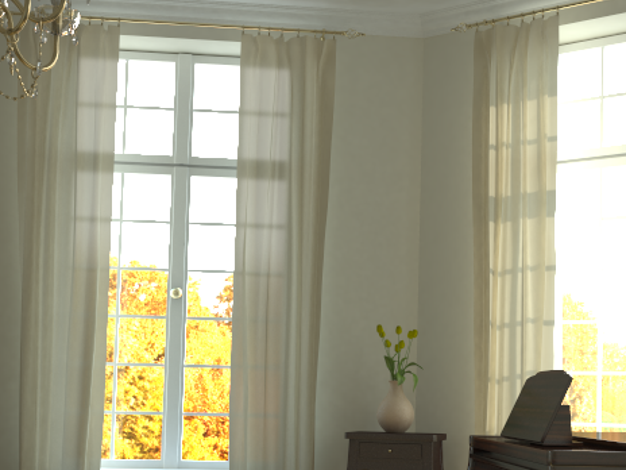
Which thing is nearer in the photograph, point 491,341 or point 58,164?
point 491,341

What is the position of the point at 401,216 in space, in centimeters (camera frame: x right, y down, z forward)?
(53, -11, 716)

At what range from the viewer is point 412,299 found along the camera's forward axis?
710 centimetres

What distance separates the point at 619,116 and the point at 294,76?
1882mm

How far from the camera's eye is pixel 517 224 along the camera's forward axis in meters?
6.49

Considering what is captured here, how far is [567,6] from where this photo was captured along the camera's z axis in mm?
6434

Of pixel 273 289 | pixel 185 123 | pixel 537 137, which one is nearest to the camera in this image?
pixel 537 137

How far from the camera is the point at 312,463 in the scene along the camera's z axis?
22.4ft

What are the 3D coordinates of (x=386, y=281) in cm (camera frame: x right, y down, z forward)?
(44, 28, 711)

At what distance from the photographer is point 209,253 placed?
740 cm

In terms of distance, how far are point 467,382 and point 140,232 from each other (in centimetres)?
219

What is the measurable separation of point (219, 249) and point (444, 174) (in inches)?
57.4

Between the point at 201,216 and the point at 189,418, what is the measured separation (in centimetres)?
123

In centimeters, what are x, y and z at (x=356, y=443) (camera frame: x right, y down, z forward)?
(24, 116, 658)

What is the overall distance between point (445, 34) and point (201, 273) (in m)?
2.06

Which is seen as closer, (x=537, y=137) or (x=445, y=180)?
(x=537, y=137)

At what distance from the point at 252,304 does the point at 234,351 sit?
0.30 meters

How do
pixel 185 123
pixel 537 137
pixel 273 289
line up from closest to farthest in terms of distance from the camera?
1. pixel 537 137
2. pixel 273 289
3. pixel 185 123

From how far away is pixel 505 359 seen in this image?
6.41 metres

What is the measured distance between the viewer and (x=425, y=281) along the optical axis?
7.08 meters

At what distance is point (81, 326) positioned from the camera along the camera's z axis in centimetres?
677

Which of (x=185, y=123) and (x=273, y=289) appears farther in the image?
(x=185, y=123)

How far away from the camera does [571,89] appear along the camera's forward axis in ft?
22.7
